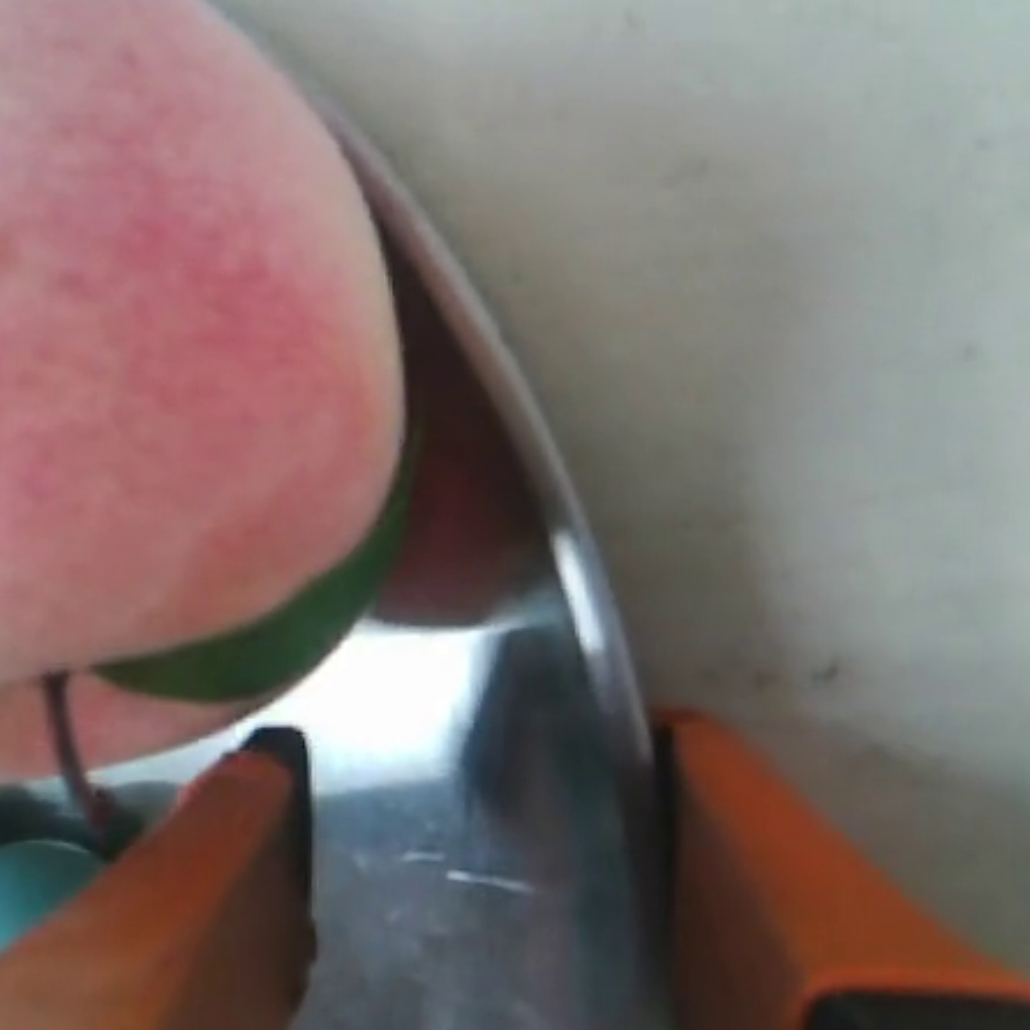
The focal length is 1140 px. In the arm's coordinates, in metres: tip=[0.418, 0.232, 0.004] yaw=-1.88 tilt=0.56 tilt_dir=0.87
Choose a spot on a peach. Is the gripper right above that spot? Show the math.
Peach: pixel (33, 347)
Where the gripper would land: (507, 792)
Gap right in the image ≈ -0.010 m
Gap up in the image ≈ 0.048 m
Image right, in the arm's axes = (cos(yaw), sin(yaw)) = (cos(-1.88), sin(-1.88)) = (-0.304, -0.953)
Image up, in the arm's axes = (-sin(yaw), cos(yaw)) = (0.953, -0.304)
Move = gap right × image right + gap up × image up = -0.010 × (-0.304, -0.953) + 0.048 × (0.953, -0.304) = (0.049, -0.005) m
Goal = tip + move = (0.418, 0.232) + (0.049, -0.005) = (0.467, 0.227) m
Length of the move = √(0.049² + (-0.005)²) = 0.049 m
Lined up (within 0.02 m)? 0.049 ≥ 0.02, so no
